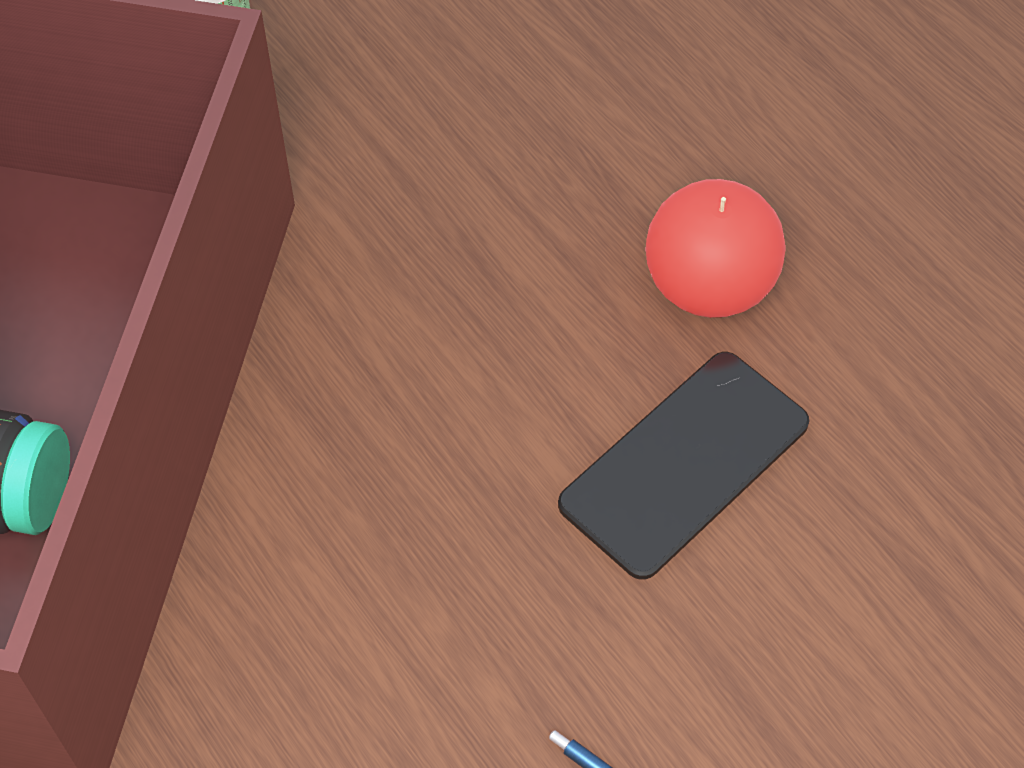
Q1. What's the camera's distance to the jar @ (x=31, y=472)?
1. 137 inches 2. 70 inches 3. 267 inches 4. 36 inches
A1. 4.

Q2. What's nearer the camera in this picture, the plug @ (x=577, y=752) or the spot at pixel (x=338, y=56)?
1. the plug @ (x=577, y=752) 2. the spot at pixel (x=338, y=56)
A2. 1.

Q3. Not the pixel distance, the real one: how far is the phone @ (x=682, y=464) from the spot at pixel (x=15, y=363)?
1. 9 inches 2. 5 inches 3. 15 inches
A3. 3.

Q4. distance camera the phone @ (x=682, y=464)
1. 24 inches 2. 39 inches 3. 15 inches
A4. 2.

